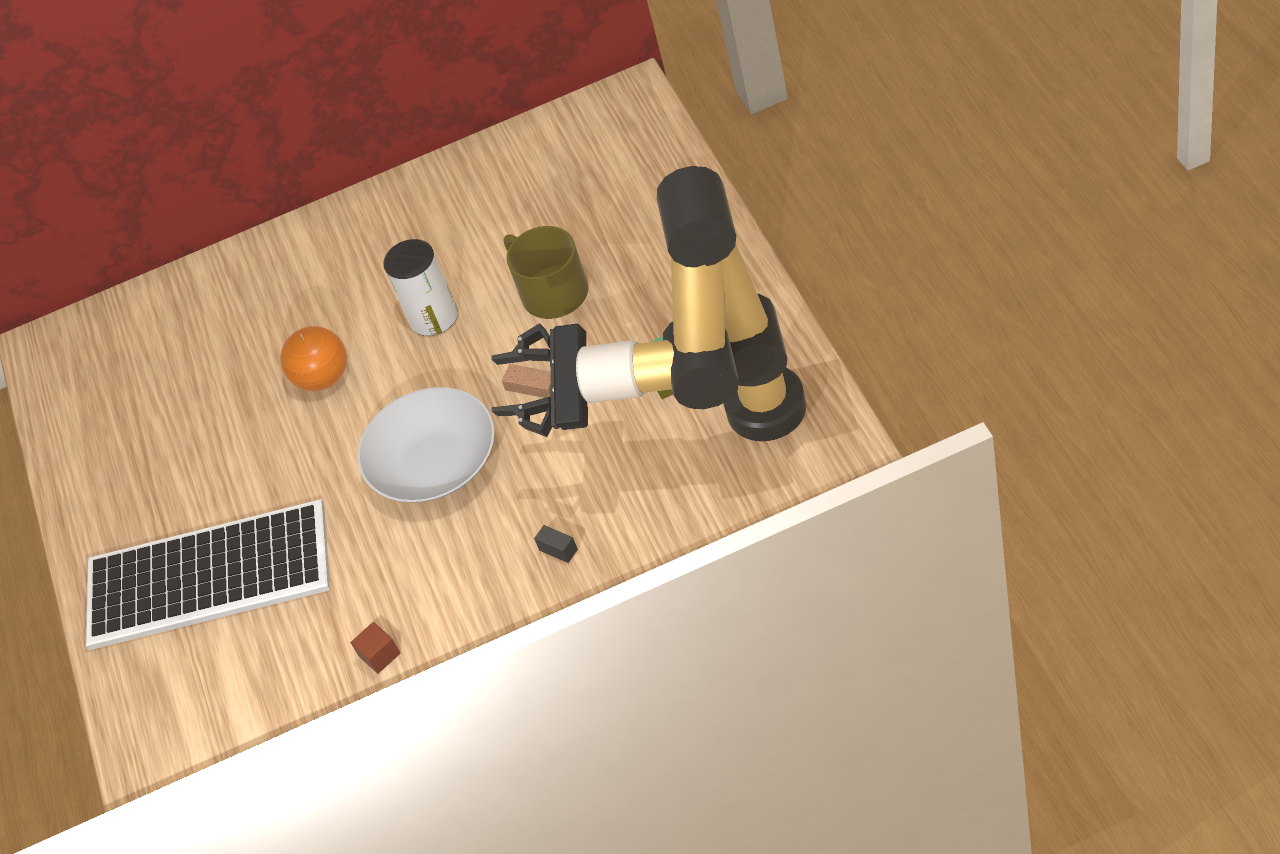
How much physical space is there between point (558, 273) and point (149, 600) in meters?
0.639

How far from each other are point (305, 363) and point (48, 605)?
1.352 meters

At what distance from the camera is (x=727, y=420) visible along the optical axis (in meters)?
2.364

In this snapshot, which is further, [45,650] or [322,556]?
[45,650]

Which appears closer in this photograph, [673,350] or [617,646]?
[617,646]

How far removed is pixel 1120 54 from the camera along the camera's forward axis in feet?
12.696

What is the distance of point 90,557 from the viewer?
2414mm

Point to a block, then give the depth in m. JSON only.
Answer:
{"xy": [556, 543], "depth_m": 2.270}

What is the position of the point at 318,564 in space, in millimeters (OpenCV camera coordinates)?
(-384, 164, 2338)

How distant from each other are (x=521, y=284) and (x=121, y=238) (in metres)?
0.587

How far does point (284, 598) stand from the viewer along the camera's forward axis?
232.5 cm

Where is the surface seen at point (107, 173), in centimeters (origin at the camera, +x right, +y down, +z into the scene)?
(-70.0, -33.3, 257.5)

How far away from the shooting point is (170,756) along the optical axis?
87.95 inches

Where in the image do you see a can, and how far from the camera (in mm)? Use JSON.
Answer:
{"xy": [420, 287], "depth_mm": 2464}

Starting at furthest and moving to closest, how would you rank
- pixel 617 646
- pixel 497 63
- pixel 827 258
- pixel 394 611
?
pixel 827 258 > pixel 497 63 > pixel 394 611 > pixel 617 646

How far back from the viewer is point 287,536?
2.369 m

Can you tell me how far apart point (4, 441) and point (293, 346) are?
62.70 inches

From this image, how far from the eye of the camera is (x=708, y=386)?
2.160 metres

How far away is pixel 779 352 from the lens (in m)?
2.217
